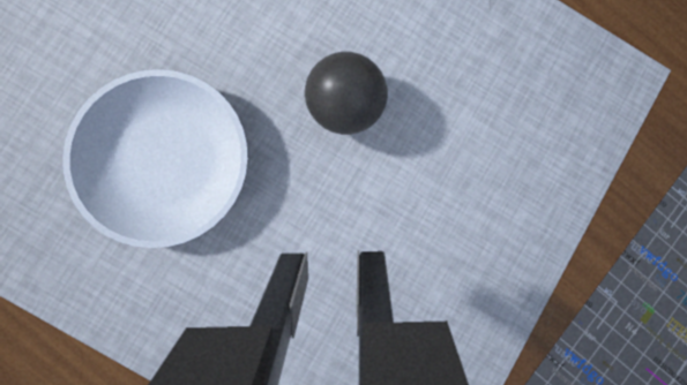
The arm's lateral step to align the jaws with the bowl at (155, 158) is 3.7 in to the left.
Looking down the gripper's axis, the fingertips are behind the bowl by 2.8 in.
The side of the gripper that the surface at (7, 34) is on is the left.
Distance from the claw tips to the ball is estimated at 2.8 in.
The fingertips would come level with the surface at (651, 179) after a forward move of 3.3 in.
Relative to where the gripper currently aims, the surface at (651, 179) lies 6.8 in to the right and 0.1 in up.
To face the bowl head-on, the arm should shift in its camera frame up.
Along the tool axis, the surface at (7, 34) sits beyond the tool tip by 3.4 in.
